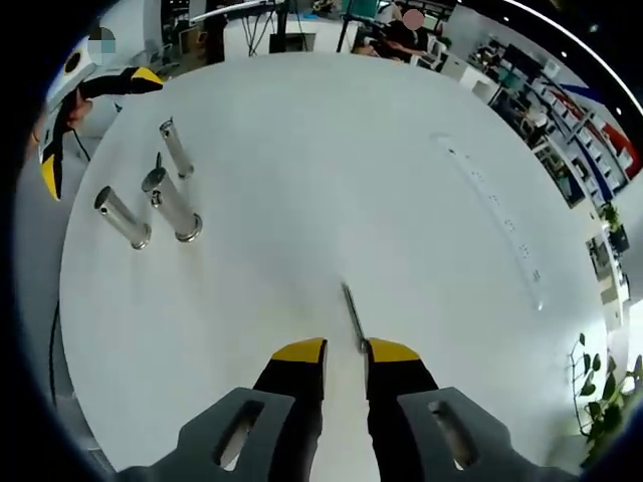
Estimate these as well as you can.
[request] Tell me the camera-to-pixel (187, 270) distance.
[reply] 0.133m
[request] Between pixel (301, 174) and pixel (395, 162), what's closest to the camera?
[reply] pixel (301, 174)
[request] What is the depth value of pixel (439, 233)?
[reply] 0.188m
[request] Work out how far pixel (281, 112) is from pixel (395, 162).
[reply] 0.157m
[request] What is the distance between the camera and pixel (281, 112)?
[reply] 0.231m
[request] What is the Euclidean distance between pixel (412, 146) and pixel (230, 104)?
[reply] 0.260m
